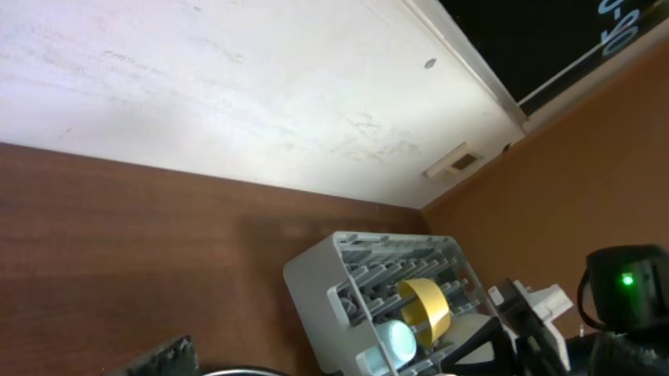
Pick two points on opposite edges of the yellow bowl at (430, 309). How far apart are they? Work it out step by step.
Physical span ≈ 10.5 cm
Edges: (410, 280), (439, 337)
Span in the image = √((439 - 410)² + (337 - 280)²) = 64 px
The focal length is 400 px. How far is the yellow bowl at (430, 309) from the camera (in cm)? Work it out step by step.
Depth = focal length · physical span / span in the image = 400 · 10.5 / 64 = 65.6 cm
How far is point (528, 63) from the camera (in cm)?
83.7
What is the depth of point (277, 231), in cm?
64.3
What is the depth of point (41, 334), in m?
0.33
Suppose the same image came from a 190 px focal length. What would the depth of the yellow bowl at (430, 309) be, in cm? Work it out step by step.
Depth = focal length · physical span / span in the image = 190 · 10.5 / 64 = 31.2 cm
